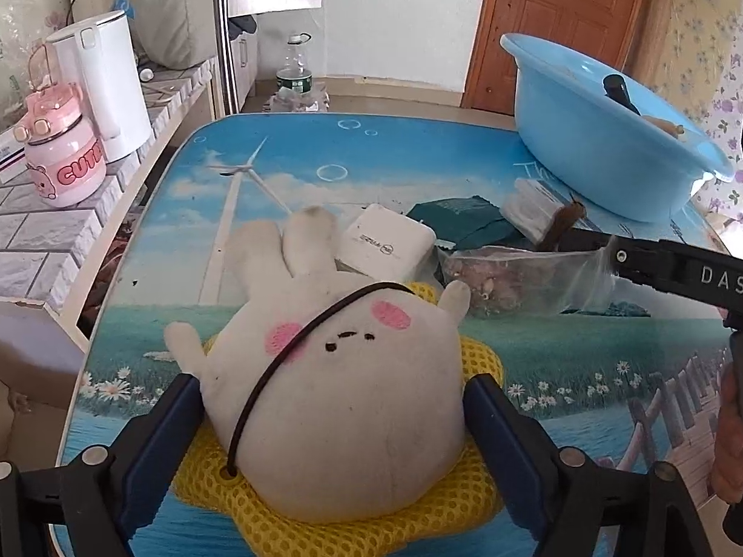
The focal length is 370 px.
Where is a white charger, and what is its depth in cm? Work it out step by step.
Position in the image: (387, 243)
Edges: (346, 228), (427, 263)
Size in the image = sqrt((427 - 346)^2 + (263 - 228)^2) = 88 px
Actual size ≈ 4.1 cm
Depth = focal length * actual size / size in the image = 370 * 4.1 / 88 = 17.2 cm
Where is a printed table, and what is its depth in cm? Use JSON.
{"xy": [269, 176], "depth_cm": 24.6}
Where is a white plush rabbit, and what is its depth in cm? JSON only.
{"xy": [342, 388], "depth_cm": 8.7}
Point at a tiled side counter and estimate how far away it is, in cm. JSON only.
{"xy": [27, 237], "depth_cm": 36.8}
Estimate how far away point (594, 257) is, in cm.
14.3
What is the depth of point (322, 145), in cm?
27.7
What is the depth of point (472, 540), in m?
0.105
